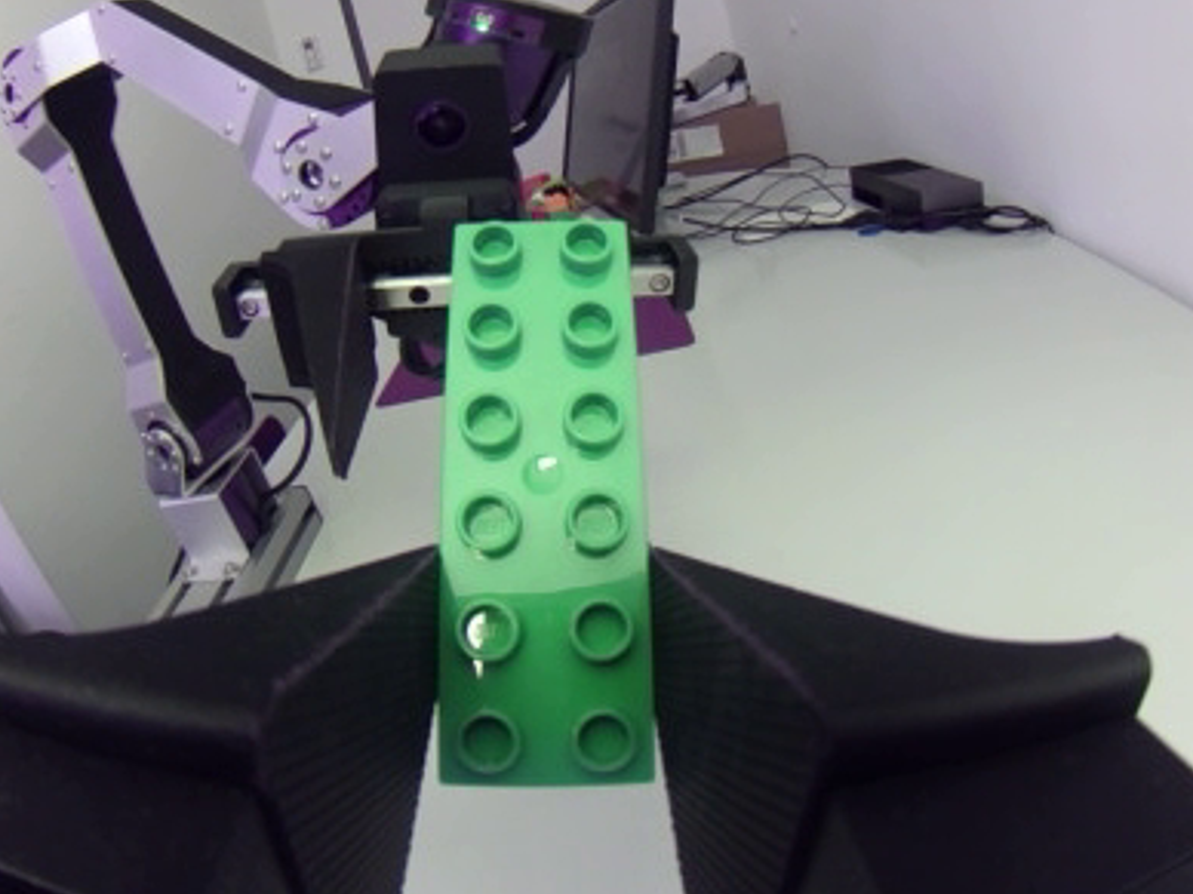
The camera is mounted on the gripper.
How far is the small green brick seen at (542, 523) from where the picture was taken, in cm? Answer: 11
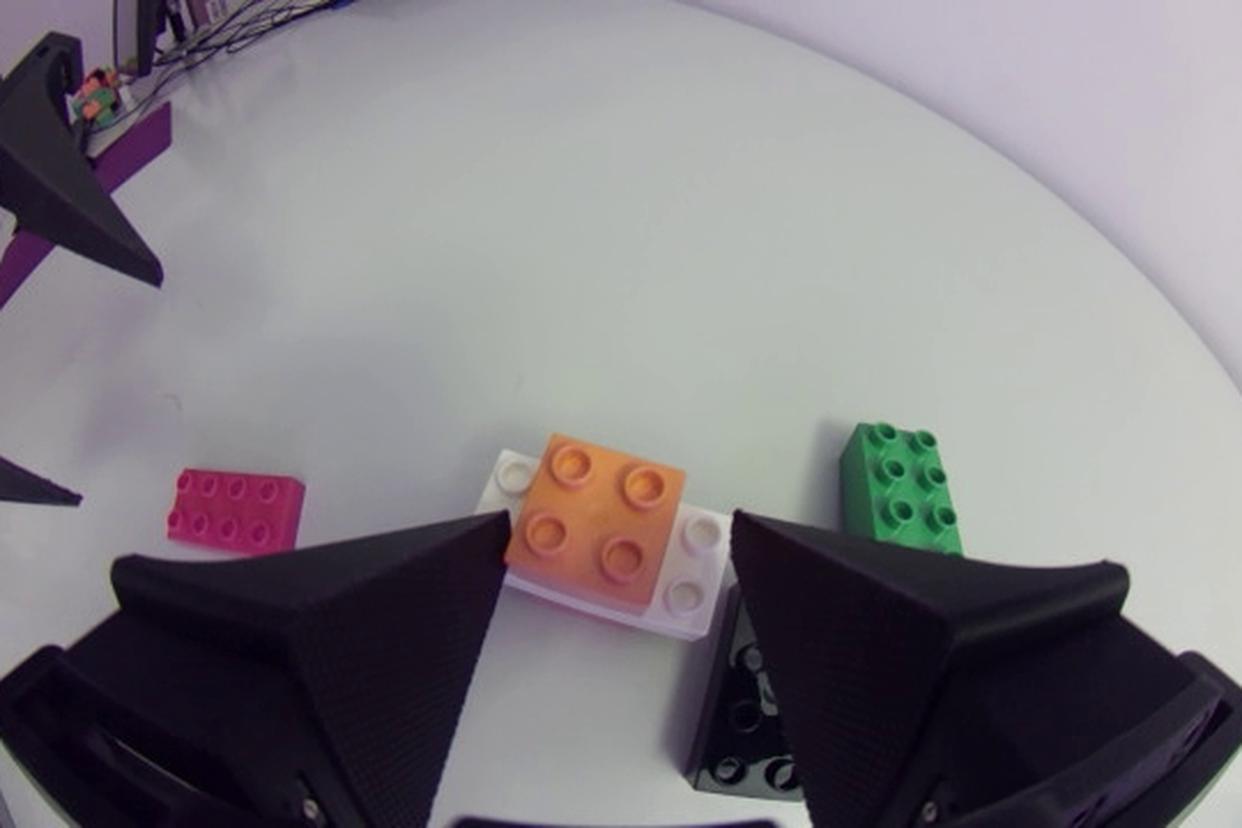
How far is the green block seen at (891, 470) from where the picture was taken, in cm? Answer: 15
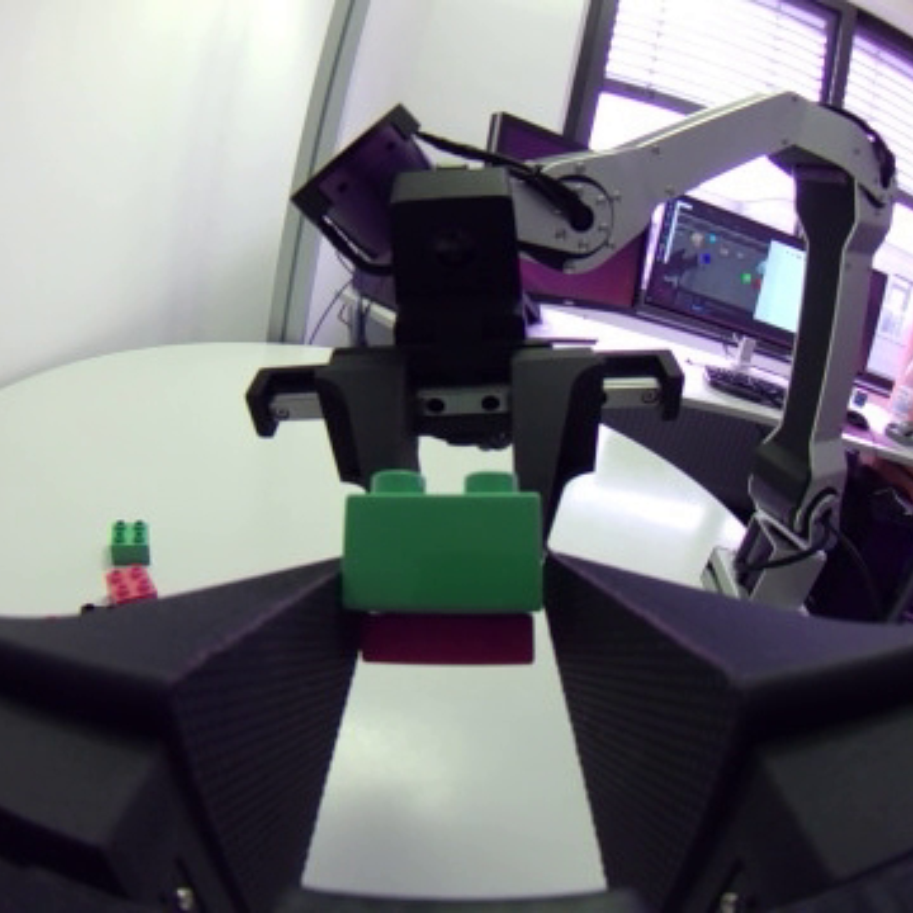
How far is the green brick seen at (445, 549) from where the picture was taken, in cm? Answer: 9
